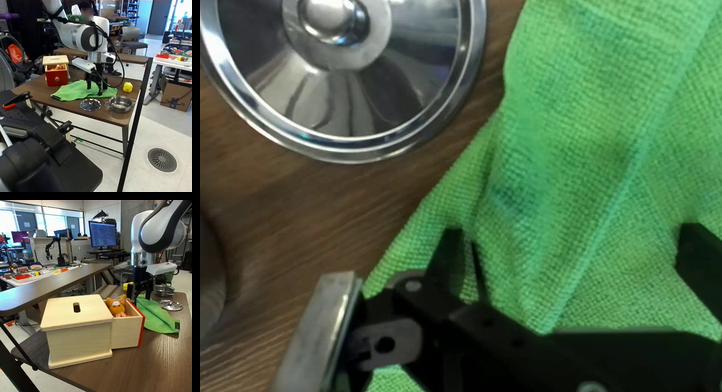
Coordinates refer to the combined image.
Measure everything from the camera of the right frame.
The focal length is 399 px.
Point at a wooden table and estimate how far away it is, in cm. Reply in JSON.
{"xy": [291, 218], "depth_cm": 16.3}
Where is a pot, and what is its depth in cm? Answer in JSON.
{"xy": [204, 261], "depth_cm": 15.4}
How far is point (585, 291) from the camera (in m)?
0.156
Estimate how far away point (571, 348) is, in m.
0.088
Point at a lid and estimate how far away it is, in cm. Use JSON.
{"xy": [339, 60], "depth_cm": 14.4}
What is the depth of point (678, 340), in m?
0.093
